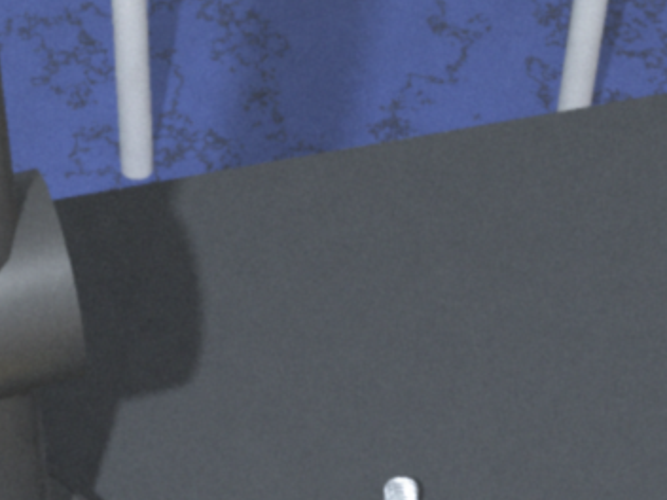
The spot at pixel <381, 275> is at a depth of 105 centimeters.
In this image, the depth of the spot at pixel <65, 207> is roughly 107 centimeters.
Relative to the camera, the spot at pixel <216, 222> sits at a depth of 106 centimeters.
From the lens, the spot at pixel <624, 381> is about 101 centimeters away.
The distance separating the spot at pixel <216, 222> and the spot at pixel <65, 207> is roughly 7 centimeters.
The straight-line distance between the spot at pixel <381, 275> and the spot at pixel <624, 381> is 12 centimeters.
